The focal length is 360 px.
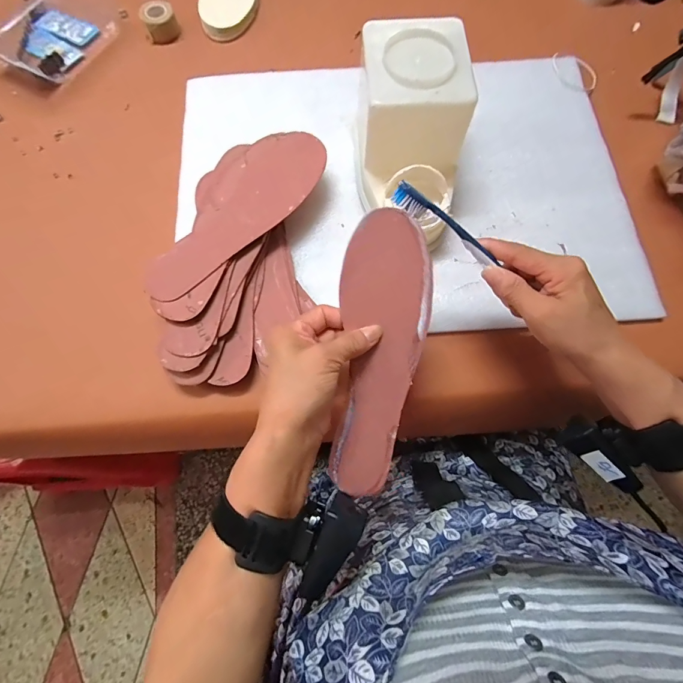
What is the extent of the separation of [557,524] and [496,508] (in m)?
0.041

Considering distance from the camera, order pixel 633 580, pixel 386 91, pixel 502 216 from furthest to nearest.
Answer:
pixel 502 216 > pixel 386 91 > pixel 633 580

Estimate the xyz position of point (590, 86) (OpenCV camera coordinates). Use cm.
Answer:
(33.1, -33.9, 48.5)

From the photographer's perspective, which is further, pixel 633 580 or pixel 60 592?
pixel 60 592

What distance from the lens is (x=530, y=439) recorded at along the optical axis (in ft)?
1.542

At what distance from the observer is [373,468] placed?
0.305m

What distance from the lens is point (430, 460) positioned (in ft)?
1.546

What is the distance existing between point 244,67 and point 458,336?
0.469m

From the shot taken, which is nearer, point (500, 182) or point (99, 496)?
point (500, 182)

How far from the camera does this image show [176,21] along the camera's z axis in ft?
1.665

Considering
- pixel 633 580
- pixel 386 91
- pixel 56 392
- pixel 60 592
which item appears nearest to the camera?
pixel 633 580

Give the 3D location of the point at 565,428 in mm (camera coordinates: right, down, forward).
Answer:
(290, 113, 470)

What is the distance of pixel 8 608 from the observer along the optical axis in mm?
1037

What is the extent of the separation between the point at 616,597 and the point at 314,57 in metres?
0.655

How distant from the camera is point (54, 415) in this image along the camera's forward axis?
1.500 ft

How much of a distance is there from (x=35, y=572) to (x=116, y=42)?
133.9 cm

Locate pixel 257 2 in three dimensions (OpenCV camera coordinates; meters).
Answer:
(-0.122, -0.490, 0.526)

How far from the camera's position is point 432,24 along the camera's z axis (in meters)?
0.345

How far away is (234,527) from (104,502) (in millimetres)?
1098

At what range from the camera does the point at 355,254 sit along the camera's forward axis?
0.941 ft

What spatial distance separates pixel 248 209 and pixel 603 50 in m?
0.531

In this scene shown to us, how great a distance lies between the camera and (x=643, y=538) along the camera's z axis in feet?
0.774

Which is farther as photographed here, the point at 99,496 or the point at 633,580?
the point at 99,496
